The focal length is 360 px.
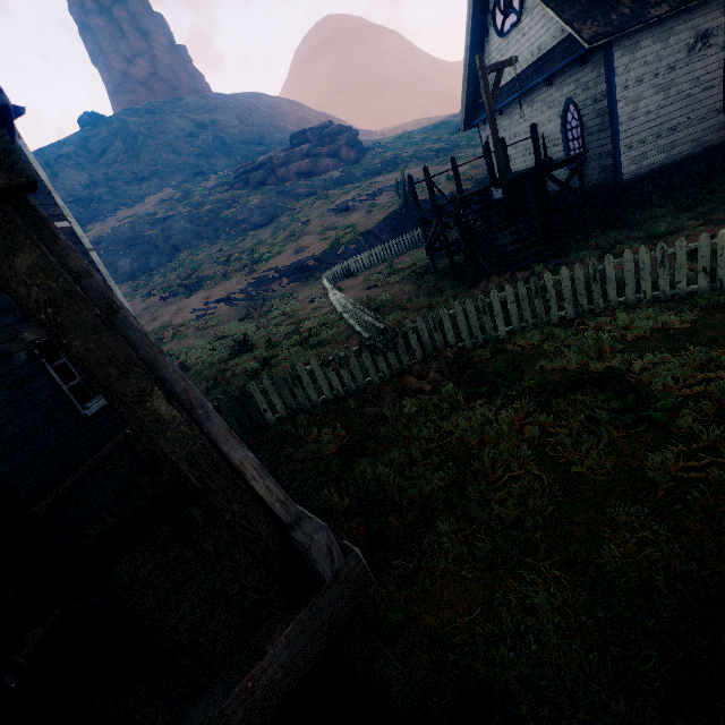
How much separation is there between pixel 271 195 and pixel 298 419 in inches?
1565

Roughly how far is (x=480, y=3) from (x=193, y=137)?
5953 centimetres

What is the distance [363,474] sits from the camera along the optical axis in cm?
524

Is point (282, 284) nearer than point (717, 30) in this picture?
No

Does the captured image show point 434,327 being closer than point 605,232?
Yes

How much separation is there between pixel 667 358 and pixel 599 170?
10.8 m

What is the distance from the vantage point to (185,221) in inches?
1654

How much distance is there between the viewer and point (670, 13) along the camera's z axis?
995 cm

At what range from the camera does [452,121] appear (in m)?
57.2

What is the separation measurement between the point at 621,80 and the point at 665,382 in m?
11.5

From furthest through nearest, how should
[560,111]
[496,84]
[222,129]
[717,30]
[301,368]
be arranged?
[222,129] → [560,111] → [717,30] → [496,84] → [301,368]

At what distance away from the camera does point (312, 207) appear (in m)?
36.2

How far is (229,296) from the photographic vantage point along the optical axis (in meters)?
25.0

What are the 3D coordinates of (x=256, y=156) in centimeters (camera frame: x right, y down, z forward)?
(-1674, -3249, 5728)

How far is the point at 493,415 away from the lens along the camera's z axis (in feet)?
16.9

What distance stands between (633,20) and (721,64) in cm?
347

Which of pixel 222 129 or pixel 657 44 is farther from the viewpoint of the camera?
pixel 222 129

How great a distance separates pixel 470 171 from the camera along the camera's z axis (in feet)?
95.9

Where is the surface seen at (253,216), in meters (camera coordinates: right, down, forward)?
(-11.69, -15.57, 38.78)

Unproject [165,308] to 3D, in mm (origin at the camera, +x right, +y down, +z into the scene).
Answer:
(-14792, -4050, 27281)

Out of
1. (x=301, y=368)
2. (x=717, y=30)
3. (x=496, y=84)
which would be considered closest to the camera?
(x=301, y=368)

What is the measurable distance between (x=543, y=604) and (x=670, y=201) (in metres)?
13.5

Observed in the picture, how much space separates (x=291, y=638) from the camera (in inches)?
42.1
